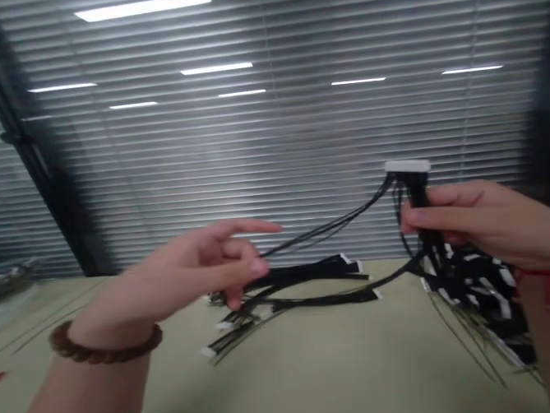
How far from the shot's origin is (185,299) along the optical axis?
17.4 centimetres

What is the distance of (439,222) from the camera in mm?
173

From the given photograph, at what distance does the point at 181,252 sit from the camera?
0.605 feet

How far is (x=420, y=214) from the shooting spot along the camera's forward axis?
178 mm

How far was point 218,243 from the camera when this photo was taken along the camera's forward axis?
0.211 metres

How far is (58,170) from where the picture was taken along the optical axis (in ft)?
1.946

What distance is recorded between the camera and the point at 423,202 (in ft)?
0.601

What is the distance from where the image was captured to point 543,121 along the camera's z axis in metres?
0.506
